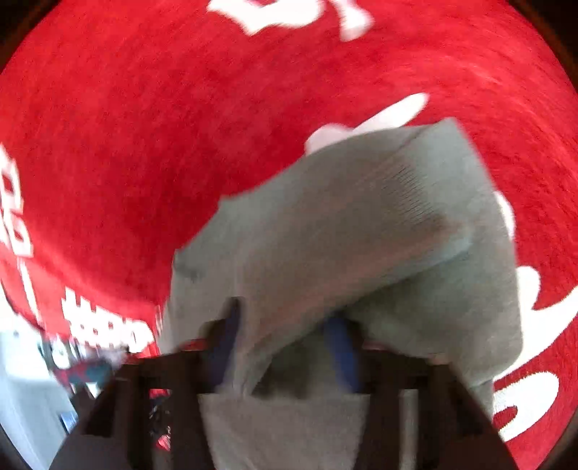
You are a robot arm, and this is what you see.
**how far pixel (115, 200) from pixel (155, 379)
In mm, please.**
229 mm

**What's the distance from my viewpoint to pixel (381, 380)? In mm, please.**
61 mm

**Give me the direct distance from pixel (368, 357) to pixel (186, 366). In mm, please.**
70 mm

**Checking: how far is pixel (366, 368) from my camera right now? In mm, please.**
69 mm

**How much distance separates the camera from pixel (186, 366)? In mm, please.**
70 mm

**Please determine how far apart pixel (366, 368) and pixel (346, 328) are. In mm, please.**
24 mm

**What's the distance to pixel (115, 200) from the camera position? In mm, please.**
202 mm

